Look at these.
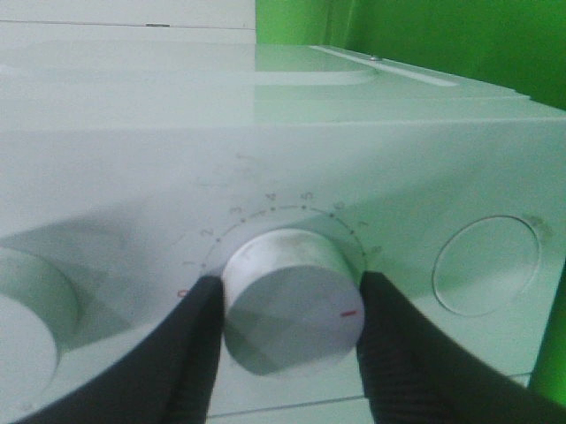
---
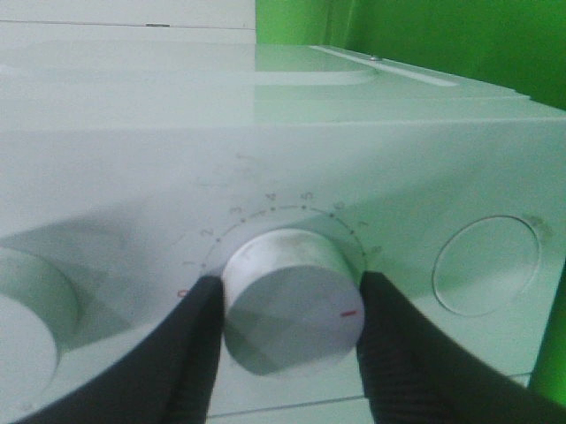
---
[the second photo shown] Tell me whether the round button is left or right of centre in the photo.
right
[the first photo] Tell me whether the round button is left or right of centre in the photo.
right
